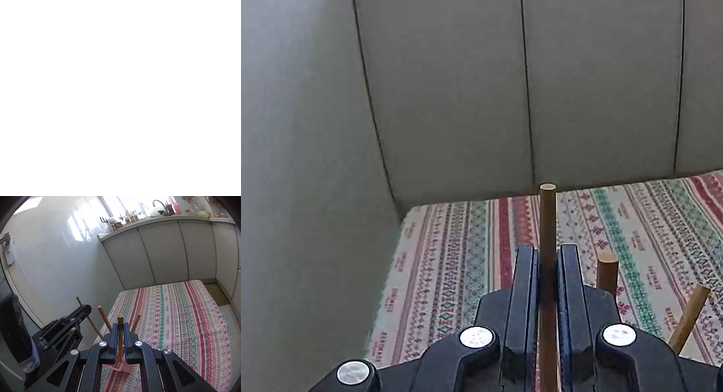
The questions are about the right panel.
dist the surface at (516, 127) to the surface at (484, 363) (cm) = 94.8
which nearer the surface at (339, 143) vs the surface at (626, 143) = surface at (339, 143)
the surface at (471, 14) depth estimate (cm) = 85.8
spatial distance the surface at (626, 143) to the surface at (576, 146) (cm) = 13.8
